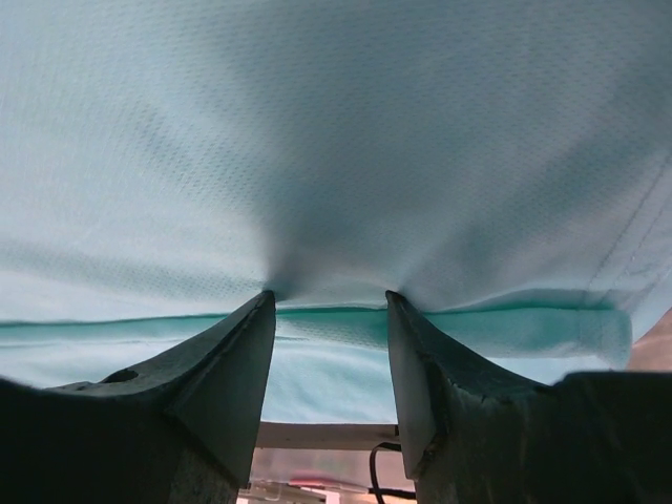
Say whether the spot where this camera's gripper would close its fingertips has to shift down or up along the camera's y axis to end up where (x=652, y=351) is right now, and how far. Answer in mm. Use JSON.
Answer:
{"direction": "down", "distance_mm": 23}

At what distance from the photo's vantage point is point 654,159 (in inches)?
3.48

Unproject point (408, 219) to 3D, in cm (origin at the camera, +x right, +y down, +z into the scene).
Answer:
(1.8, -0.8, 11.3)

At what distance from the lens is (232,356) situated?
94mm

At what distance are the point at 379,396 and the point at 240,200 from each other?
0.435ft

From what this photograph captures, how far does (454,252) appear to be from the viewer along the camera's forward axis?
4.81 inches

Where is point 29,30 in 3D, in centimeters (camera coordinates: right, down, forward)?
(-6.0, -4.2, 7.8)

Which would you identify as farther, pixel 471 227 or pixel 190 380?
pixel 471 227

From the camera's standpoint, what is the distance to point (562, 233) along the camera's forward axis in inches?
4.40

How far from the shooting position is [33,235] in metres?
0.14

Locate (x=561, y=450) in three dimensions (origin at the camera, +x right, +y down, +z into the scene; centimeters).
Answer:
(1.9, 1.8, 3.6)

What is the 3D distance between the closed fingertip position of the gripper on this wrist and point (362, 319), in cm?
1.4

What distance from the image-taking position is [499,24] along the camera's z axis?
0.235ft

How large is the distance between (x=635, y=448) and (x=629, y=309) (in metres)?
0.13

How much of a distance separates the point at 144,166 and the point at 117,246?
0.04m

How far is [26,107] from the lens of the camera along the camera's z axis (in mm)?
94

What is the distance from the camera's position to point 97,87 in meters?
0.09

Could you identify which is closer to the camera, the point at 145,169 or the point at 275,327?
the point at 145,169

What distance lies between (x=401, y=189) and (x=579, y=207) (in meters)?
0.05

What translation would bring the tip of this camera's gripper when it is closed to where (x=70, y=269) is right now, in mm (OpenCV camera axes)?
(-96, -11, 2)

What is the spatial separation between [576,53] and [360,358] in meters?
0.13

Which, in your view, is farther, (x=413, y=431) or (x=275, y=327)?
(x=275, y=327)

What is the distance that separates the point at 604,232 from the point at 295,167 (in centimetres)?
8.3

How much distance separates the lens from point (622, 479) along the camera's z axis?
2.9 cm

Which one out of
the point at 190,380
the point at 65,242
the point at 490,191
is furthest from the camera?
the point at 65,242

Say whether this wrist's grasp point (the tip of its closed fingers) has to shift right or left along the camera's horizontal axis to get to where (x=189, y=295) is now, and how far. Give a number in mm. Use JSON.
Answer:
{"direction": "left", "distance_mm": 53}

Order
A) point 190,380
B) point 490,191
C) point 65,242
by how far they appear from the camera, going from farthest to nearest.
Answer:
1. point 65,242
2. point 490,191
3. point 190,380
